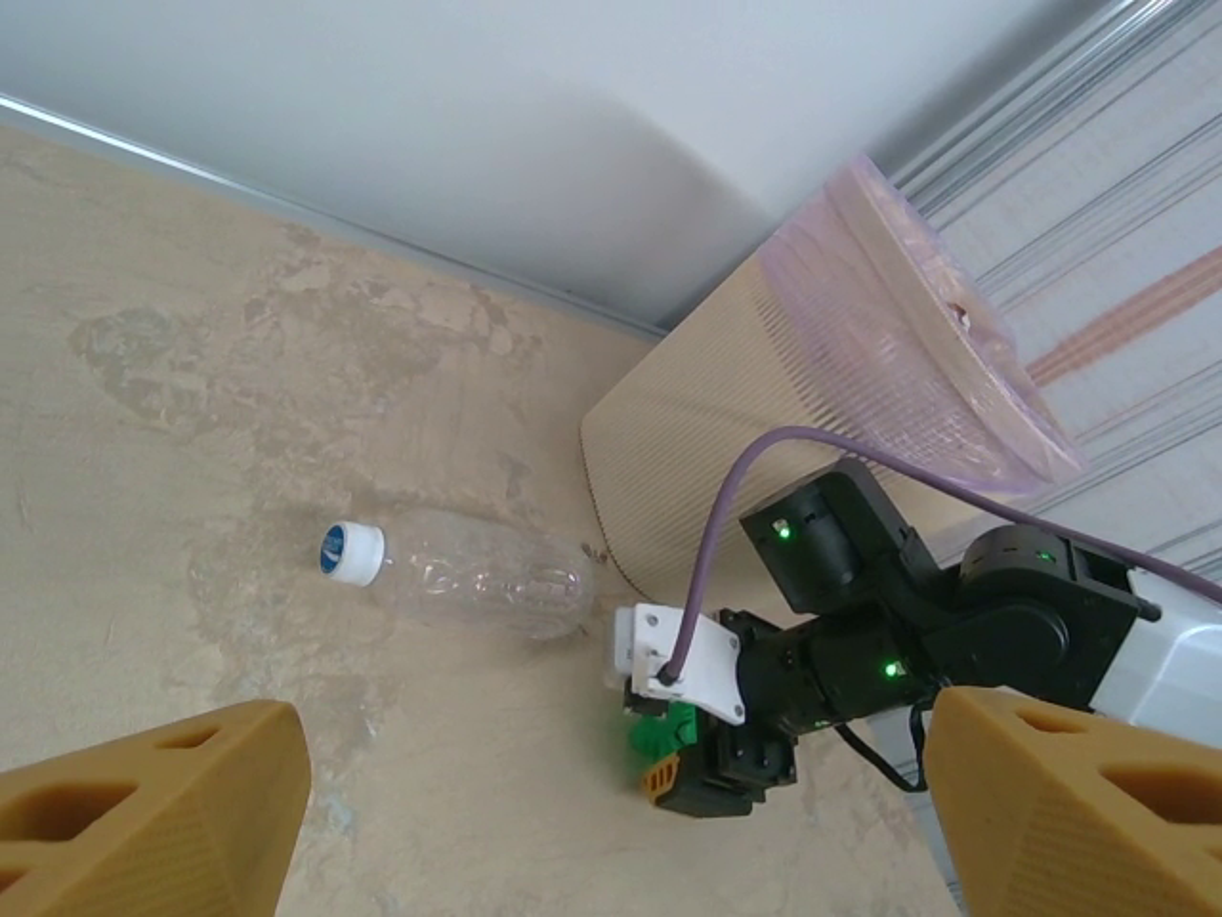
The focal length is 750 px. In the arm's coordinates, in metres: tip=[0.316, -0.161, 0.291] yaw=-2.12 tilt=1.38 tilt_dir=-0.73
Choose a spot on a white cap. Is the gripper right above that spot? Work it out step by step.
White cap: pixel (354, 549)
Where the gripper would land: below the picture
Offset right in the picture ~ 0.037 m
Offset up in the picture ~ 0.198 m
Picture right, in the arm's axes = (cos(yaw), sin(yaw)) = (cos(-2.12), sin(-2.12)) = (-0.522, -0.853)
Picture up, in the arm's axes = (-sin(yaw), cos(yaw)) = (0.853, -0.522)
Move = offset right * picture right + offset up * picture up = 0.037 * (-0.522, -0.853) + 0.198 * (0.853, -0.522) = (0.150, -0.135) m
Target = tip + move = (0.316, -0.161) + (0.150, -0.135) = (0.466, -0.296) m
Distance to move = sqrt(0.150**2 + (-0.135)**2) = 0.202 m
Lined up (within 0.02 m)? 0.202 >= 0.02, so no
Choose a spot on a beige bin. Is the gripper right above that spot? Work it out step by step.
Beige bin: pixel (850, 329)
Where the gripper would land: below the picture
Offset right in the picture ~ 0.212 m
Offset up in the picture ~ 0.343 m
Picture right, in the arm's axes = (cos(yaw), sin(yaw)) = (cos(-2.12), sin(-2.12)) = (-0.522, -0.853)
Picture up, in the arm's axes = (-sin(yaw), cos(yaw)) = (0.853, -0.522)
Move = offset right * picture right + offset up * picture up = 0.212 * (-0.522, -0.853) + 0.343 * (0.853, -0.522) = (0.182, -0.360) m
Target = tip + move = (0.316, -0.161) + (0.182, -0.360) = (0.498, -0.521) m
Distance to move = sqrt(0.182**2 + (-0.360)**2) = 0.403 m
Lined up (within 0.02 m)? 0.403 >= 0.02, so no
